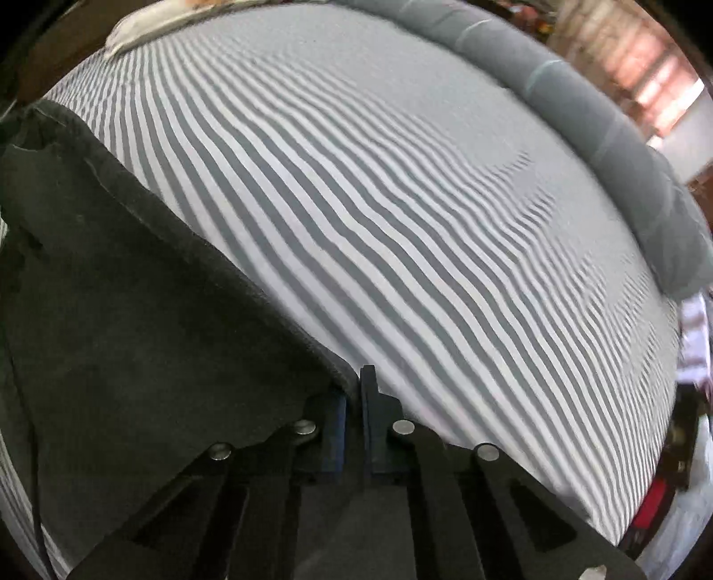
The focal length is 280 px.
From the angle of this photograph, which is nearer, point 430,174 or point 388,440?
point 388,440

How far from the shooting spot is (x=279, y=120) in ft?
0.720

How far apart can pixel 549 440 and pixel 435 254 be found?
0.200m

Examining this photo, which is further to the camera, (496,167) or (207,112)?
(496,167)

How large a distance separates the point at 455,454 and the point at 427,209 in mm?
195

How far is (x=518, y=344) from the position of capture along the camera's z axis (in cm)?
19.6

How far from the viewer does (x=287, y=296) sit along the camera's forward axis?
17.3 cm

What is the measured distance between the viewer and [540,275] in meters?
0.225

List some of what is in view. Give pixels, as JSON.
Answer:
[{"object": "pants", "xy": [134, 321]}]

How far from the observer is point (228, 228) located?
0.178 meters

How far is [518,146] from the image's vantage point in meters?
0.295

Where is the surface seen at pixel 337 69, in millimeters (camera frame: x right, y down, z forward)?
(-22, -318, 271)

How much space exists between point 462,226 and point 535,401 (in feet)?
0.542

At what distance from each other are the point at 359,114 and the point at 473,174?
0.136 metres

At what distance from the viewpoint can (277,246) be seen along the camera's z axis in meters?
0.181

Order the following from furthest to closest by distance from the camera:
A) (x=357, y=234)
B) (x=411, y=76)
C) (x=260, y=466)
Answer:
(x=411, y=76)
(x=357, y=234)
(x=260, y=466)

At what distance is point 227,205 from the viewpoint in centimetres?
18.4

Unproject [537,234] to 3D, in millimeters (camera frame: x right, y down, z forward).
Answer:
(199, -75, 241)
